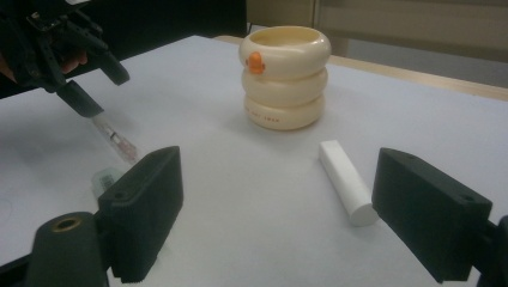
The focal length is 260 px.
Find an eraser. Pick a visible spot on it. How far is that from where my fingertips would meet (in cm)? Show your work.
Where the fingertips would meet: pixel (274, 159), depth ≈ 11.2 cm
Eraser: pixel (355, 194), depth ≈ 20.2 cm
Ahead = object depth − fingertip depth = 20.2 − 11.2 = 9.0 cm
Right of the fingertips ≈ 7.0 cm
Down from the fingertips ≈ 3.3 cm
Total distance = √(ahead² + right² + down²) = √(9.0² + 7.0² + 3.3²) = 11.9 cm
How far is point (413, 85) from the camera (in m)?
0.388
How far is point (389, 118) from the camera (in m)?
0.322
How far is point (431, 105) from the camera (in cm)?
34.0
